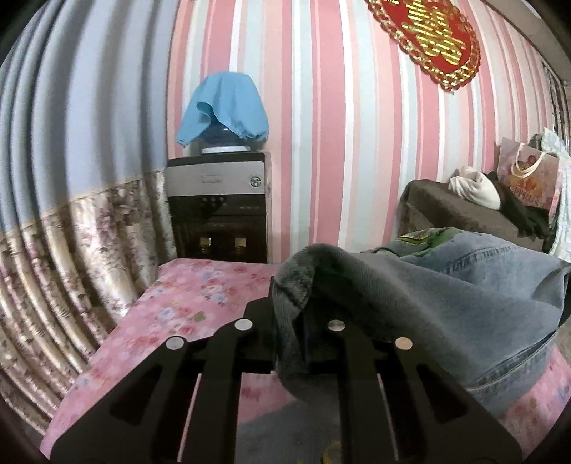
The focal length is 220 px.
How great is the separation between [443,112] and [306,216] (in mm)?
960

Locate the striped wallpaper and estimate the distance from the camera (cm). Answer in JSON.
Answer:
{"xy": [321, 125], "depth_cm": 90.5}

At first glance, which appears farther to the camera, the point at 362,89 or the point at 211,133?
the point at 362,89

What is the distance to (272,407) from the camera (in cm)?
23.2

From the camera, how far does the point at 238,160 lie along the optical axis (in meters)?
0.66

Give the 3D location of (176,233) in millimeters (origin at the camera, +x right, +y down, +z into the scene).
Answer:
(-405, 17, 752)

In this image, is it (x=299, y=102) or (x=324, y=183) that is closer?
(x=299, y=102)

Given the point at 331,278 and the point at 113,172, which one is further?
the point at 113,172

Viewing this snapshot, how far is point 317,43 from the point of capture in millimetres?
753

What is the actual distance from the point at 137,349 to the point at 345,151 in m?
1.03

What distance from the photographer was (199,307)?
43.0cm

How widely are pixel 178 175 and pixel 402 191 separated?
1008 mm

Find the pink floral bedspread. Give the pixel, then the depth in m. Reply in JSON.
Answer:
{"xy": [186, 303], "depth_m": 0.436}

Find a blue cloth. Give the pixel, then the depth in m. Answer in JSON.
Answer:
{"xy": [223, 106], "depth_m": 0.664}

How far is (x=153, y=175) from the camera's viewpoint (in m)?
0.87

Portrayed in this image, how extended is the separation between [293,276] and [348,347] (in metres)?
0.04

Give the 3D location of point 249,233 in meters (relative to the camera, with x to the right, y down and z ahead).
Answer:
(-0.129, 0.018, 0.791)

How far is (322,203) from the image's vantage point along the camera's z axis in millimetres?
1036

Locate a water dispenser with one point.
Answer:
(217, 207)

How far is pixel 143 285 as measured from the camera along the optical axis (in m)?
0.68

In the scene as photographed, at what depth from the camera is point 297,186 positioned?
101.3 cm

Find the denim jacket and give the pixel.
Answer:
(445,285)
